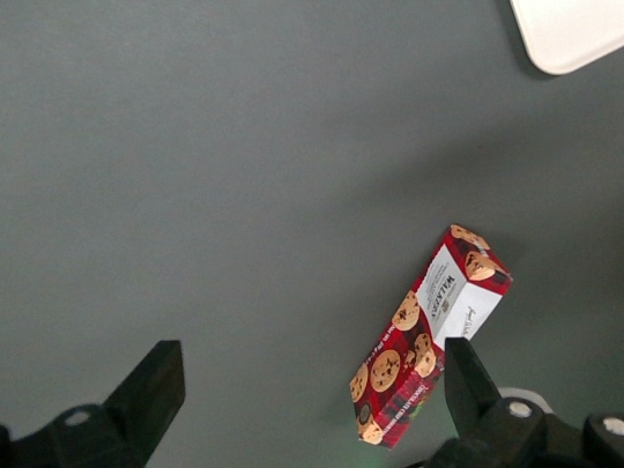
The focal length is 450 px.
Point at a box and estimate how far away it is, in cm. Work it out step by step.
Position in the image: (432, 335)
Opposite edges: (361, 441), (487, 244)
Apparent size = sqrt((487 - 361)**2 + (441 - 244)**2) = 234 px
Physical size ~ 24.4 cm
Depth = focal length * physical size / apparent size = 450 * 24.4 / 234 = 46.9 cm
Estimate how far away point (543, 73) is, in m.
0.429
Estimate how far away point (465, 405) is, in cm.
12.2
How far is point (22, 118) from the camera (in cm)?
40.9
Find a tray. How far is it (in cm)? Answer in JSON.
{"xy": [571, 45], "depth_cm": 42.1}
